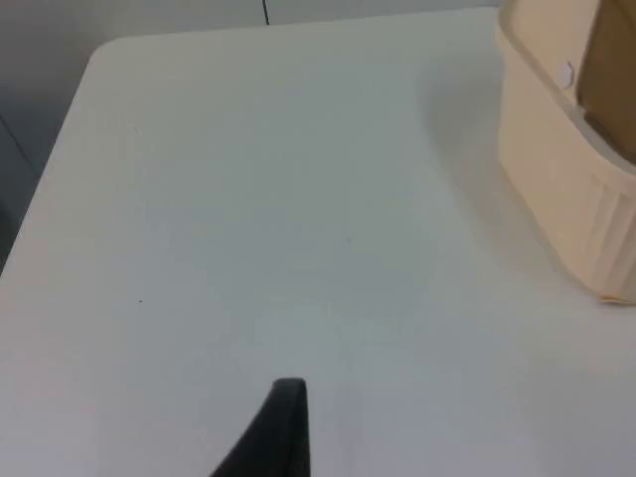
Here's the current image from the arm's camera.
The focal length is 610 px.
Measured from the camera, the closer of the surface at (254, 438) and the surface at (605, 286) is the surface at (254, 438).
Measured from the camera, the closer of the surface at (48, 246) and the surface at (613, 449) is the surface at (613, 449).
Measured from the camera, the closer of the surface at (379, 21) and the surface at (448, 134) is the surface at (448, 134).
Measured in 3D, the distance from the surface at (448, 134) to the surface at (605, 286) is 22 cm.
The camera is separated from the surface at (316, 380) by 43 cm.
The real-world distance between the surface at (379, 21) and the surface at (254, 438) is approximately 71 cm.
